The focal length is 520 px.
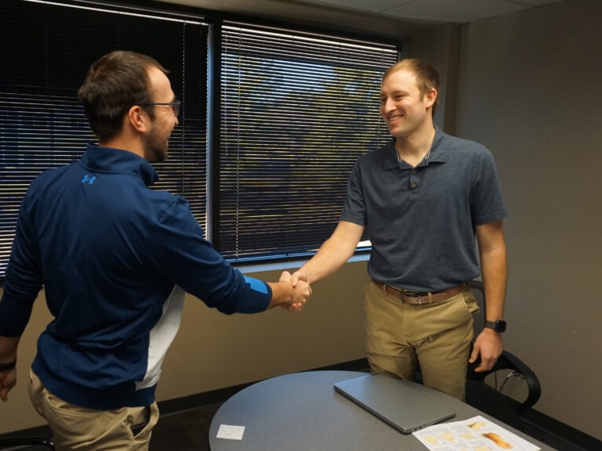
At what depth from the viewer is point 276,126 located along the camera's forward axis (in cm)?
344

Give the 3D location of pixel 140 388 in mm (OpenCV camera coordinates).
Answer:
(-429, 437, 1376)

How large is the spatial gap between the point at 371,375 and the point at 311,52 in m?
2.35

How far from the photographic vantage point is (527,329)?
10.7ft

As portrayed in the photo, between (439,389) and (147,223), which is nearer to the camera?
(147,223)

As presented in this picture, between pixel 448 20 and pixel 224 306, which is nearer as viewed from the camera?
pixel 224 306

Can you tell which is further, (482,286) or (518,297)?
(518,297)

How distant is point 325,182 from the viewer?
12.2 ft

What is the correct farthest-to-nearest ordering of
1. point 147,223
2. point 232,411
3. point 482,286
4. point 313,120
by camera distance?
point 313,120 → point 482,286 → point 232,411 → point 147,223

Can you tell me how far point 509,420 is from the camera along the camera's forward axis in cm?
215

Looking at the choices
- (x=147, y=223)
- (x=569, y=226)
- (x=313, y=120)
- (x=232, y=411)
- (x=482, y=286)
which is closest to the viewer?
(x=147, y=223)

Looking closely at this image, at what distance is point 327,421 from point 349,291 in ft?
6.85

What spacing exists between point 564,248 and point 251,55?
7.07 ft

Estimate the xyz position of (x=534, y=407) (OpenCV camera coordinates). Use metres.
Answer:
(1.38, 1.08, 3.21)

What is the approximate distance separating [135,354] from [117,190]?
1.40 ft

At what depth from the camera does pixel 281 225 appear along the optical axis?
358 centimetres

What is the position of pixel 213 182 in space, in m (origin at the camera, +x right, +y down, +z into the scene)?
(-0.54, -0.27, 3.23)

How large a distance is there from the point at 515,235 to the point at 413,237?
1.59 meters

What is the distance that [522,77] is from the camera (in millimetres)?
3188

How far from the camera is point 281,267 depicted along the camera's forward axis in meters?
3.43

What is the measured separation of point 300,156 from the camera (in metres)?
3.57

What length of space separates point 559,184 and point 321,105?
1.54m

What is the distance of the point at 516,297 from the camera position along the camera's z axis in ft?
10.8
